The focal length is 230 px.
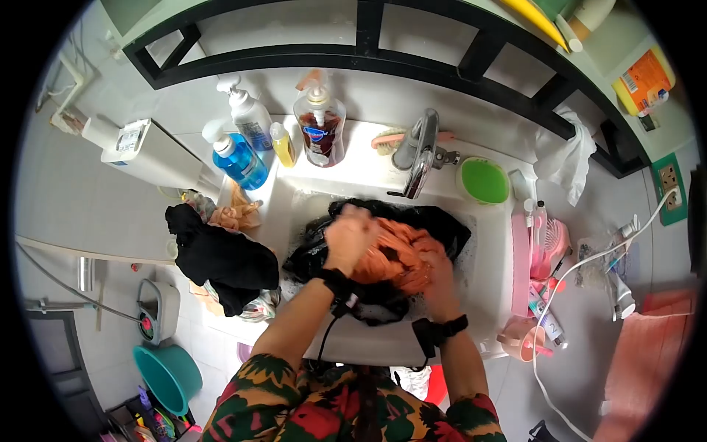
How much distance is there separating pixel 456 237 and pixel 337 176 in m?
0.33

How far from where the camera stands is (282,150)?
1.291ft

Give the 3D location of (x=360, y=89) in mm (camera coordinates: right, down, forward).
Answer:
(-2, -242, 371)

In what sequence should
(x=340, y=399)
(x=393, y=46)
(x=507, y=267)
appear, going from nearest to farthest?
(x=340, y=399)
(x=393, y=46)
(x=507, y=267)

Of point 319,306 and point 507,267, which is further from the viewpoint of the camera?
point 507,267

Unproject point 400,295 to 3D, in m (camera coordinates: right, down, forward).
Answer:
(0.090, 0.177, 0.504)

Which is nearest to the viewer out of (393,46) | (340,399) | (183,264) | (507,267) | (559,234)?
(340,399)

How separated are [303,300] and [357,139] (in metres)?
0.34

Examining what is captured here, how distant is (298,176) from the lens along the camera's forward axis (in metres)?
0.47

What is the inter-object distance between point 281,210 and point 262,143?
15.5cm

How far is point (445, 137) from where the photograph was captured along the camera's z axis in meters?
0.45

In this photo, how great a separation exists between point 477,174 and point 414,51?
1.034ft

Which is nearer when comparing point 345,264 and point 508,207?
point 345,264

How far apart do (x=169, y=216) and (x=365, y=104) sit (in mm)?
435

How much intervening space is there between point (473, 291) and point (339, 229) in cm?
37.7

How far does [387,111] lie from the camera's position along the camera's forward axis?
42.6 centimetres

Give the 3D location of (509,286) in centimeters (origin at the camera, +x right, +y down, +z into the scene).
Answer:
(35.2, 15.9, 43.6)

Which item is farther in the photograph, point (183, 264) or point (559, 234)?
point (559, 234)

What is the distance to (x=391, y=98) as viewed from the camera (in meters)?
0.40

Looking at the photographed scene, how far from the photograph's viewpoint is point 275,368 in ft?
0.70

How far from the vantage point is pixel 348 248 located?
39.2 centimetres

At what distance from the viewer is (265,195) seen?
437mm

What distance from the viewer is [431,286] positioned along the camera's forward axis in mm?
391
